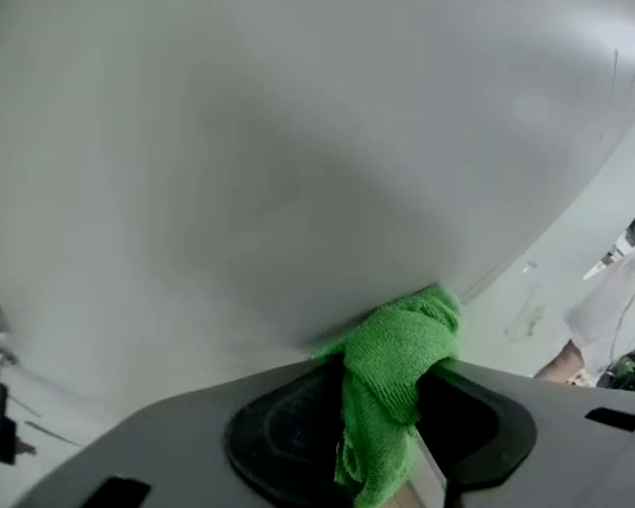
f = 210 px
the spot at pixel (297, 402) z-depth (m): 0.065
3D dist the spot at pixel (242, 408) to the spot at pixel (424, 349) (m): 0.070
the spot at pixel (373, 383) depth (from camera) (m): 0.076
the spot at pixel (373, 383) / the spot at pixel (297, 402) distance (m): 0.032
